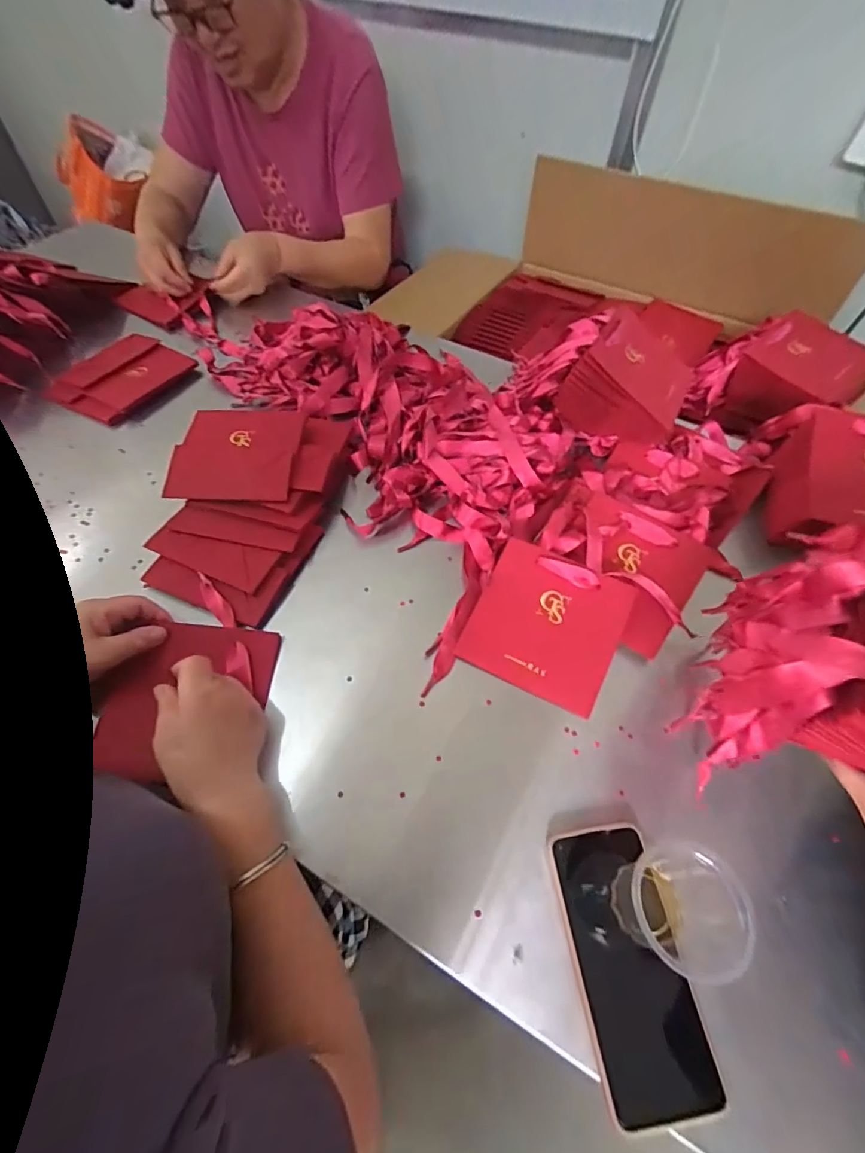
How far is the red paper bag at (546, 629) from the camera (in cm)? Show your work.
Opposite edges: (479, 598), (614, 655)
Real span ≈ 14.7 cm
Span in the image = √((614 − 479)² + (655 − 598)²) = 147 px
Focal length ≈ 480 px
Distance = focal length × real span ÷ span in the image = 480 × 14.7 ÷ 147 = 48.0 cm
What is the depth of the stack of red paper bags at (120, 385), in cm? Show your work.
Opposite edges: (45, 394), (196, 362)
Real span ≈ 22.3 cm
Span in the image = √((196 − 45)² + (394 − 362)²) = 154 px
Distance = focal length × real span ÷ span in the image = 480 × 22.3 ÷ 154 = 69.5 cm
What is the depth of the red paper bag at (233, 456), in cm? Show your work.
Opposite edges: (172, 455), (295, 457)
Real span ≈ 14.4 cm
Span in the image = √((295 − 172)² + (457 − 455)²) = 123 px
Distance = focal length × real span ÷ span in the image = 480 × 14.4 ÷ 123 = 56.2 cm
